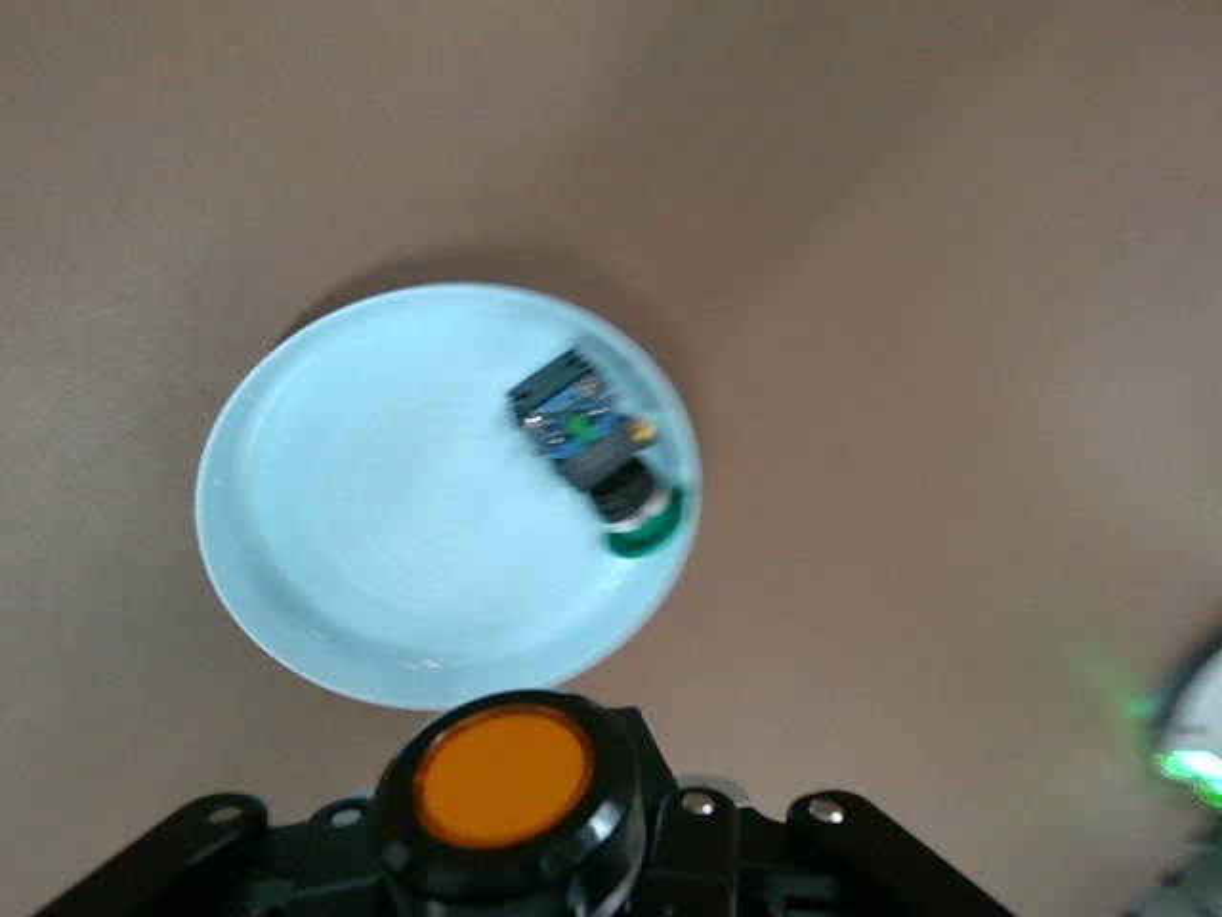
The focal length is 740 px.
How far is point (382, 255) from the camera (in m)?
0.248
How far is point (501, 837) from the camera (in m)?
0.090
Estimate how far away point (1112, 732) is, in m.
0.498
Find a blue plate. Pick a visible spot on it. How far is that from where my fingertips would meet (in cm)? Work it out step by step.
Where the fingertips would meet: at (570, 746), depth ≈ 16.4 cm
Blue plate: at (392, 543), depth ≈ 29.6 cm
Forward = object depth − fingertip depth = 29.6 − 16.4 = 13.2 cm
Right of the fingertips ≈ -8.0 cm
Down from the fingertips ≈ -3.2 cm
Straight-line distance = √(forward² + right² + down²) = √(13.2² + (-8.0)² + (-3.2)²) = 15.8 cm
